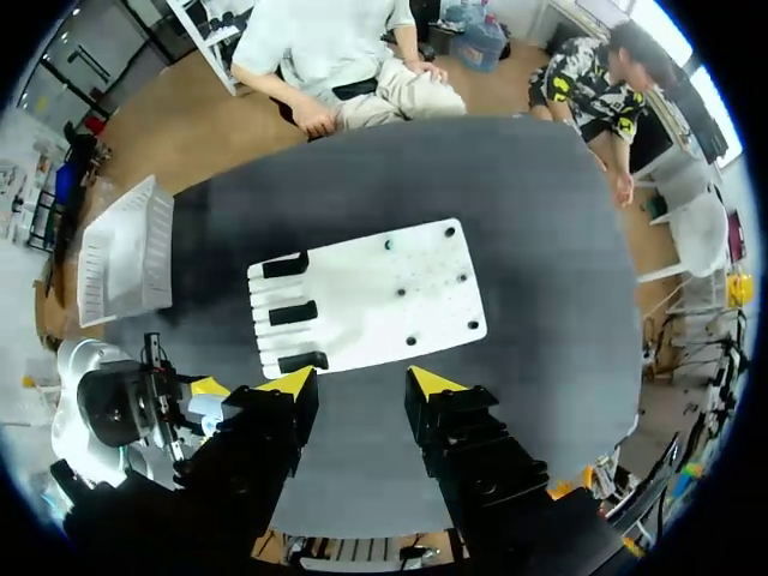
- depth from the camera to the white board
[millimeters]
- 312 mm
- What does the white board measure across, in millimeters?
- 159 mm
